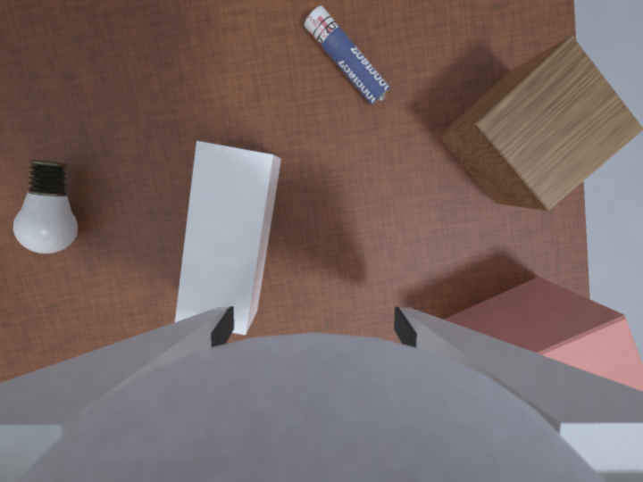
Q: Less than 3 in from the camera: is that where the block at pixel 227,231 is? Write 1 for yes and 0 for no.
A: 0
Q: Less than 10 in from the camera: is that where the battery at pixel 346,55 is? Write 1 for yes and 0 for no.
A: 1
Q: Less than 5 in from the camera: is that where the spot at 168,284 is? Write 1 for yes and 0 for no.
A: 0
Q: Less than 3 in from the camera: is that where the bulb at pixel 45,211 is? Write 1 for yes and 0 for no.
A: 0
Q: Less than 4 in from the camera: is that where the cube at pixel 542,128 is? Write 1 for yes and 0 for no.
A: 0
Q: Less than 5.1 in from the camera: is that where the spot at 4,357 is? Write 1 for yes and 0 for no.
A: 0
